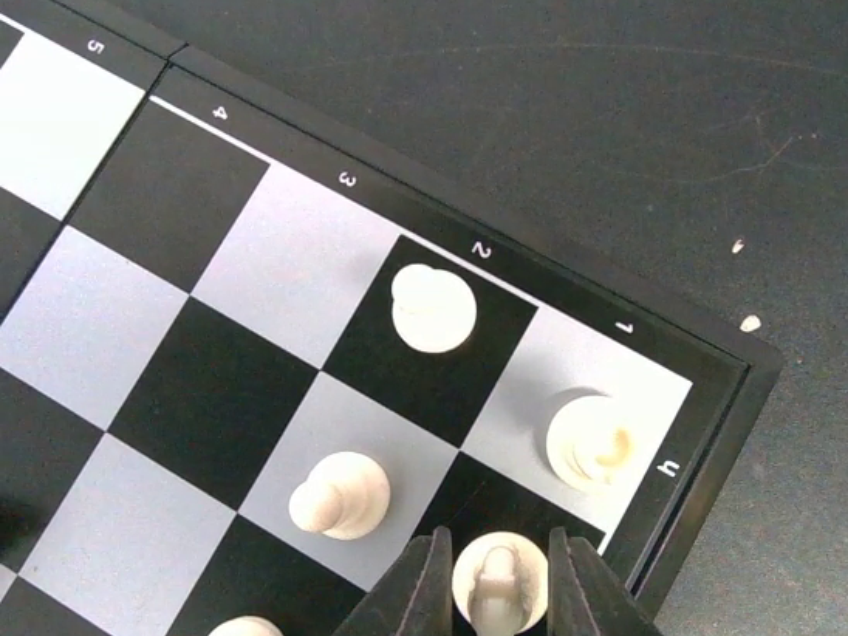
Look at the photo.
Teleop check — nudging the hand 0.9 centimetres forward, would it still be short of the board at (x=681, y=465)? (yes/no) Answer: yes
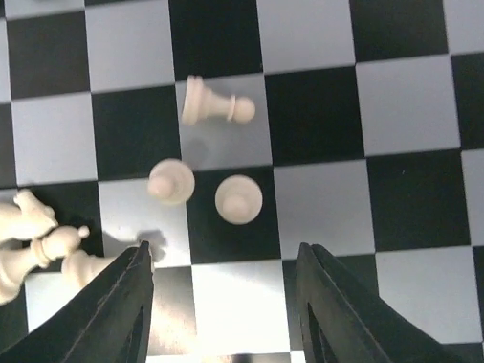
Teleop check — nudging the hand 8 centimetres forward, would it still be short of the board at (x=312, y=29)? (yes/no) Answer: no
